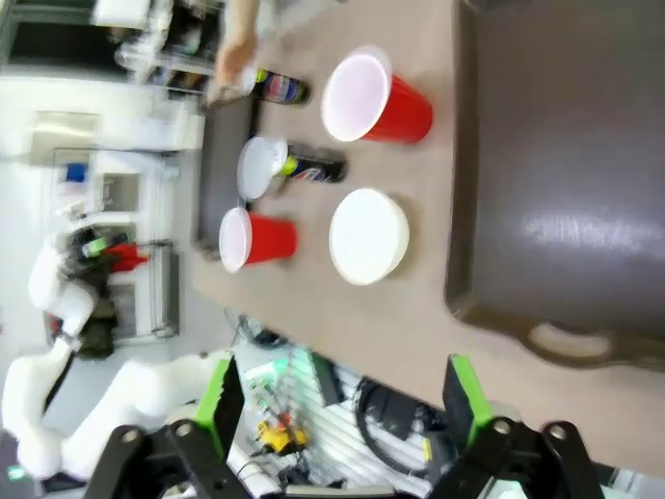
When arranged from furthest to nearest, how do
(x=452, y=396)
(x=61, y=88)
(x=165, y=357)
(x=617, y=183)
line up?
(x=165, y=357), (x=61, y=88), (x=617, y=183), (x=452, y=396)

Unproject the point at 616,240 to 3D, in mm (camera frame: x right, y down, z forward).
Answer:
(252, -16, 276)

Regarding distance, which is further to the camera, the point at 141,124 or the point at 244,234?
the point at 141,124

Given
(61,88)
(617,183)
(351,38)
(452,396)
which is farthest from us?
(61,88)

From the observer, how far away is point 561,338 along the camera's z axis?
1.042 ft

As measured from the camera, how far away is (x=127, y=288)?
12.045 feet

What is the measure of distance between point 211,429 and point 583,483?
3.92 inches

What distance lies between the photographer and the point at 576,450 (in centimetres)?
7.6

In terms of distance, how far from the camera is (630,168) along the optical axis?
0.26 meters

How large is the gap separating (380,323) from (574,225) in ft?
0.93

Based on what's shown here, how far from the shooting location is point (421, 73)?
436mm

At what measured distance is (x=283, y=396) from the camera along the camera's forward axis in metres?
0.93

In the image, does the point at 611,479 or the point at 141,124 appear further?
the point at 141,124

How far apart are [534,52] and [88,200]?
390.7 cm

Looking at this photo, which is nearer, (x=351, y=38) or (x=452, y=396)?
(x=452, y=396)

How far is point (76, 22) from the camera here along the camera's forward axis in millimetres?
2590

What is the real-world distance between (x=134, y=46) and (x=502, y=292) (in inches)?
112.77

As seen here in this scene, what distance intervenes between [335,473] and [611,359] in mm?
701

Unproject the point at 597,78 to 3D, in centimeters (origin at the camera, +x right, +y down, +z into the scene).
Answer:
(24.9, -17.2, 27.1)

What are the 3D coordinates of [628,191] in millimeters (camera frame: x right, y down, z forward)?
(260, -59, 264)

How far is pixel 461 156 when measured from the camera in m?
0.38

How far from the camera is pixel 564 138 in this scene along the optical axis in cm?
30.8

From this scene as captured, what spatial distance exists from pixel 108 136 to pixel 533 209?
3900mm
